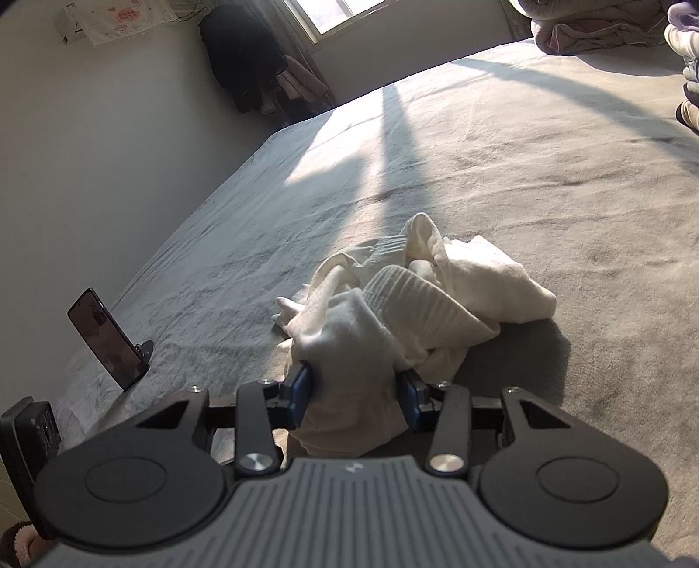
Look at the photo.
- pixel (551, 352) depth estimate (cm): 15.3
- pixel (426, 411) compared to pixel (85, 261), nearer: pixel (426, 411)
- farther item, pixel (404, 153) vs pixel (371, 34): pixel (371, 34)
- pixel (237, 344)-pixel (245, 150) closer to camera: pixel (237, 344)
